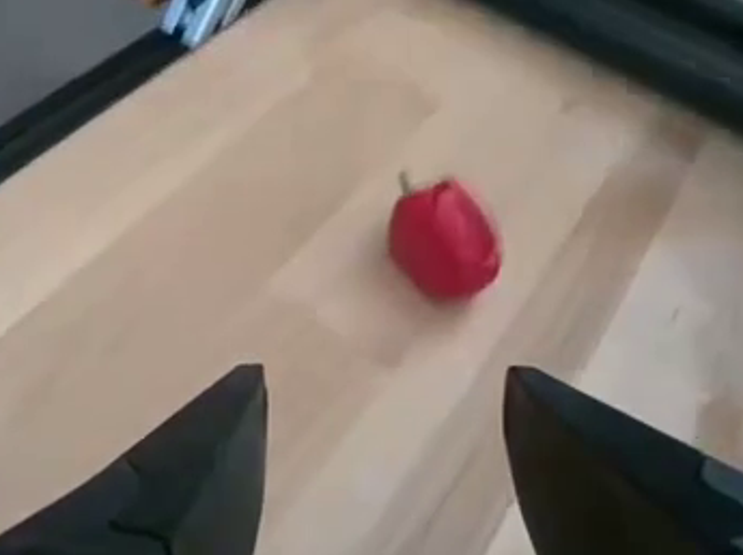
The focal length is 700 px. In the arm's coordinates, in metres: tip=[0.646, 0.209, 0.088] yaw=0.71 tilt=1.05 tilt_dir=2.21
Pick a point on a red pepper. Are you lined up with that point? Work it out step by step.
Red pepper: pixel (442, 239)
Where the gripper would land if lowered vertically: (326, 551)
Gap right in the image ≈ 0.030 m
Gap up in the image ≈ 0.079 m
Image right, in the arm's axes = (cos(yaw), sin(yaw)) = (cos(0.71), sin(0.71)) = (0.758, 0.652)
Image up, in the arm's axes = (-sin(yaw), cos(yaw)) = (-0.652, 0.758)
Move = gap right × image right + gap up × image up = 0.030 × (0.758, 0.652) + 0.079 × (-0.652, 0.758) = (-0.029, 0.079) m
Target = tip + move = (0.646, 0.209) + (-0.029, 0.079) = (0.617, 0.288) m
Distance to move = √((-0.029)² + 0.079²) = 0.084 m
Lined up (within 0.02 m)? 0.084 ≥ 0.02, so no
